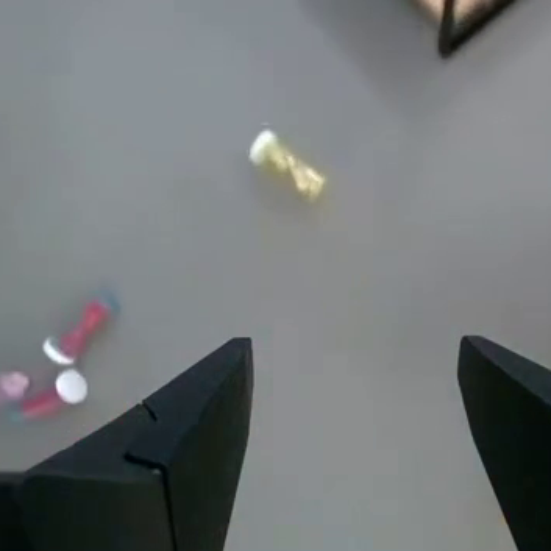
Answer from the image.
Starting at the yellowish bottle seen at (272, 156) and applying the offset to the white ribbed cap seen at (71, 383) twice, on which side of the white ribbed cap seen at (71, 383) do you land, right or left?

left

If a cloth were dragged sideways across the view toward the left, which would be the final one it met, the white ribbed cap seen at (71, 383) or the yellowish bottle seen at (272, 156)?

the white ribbed cap

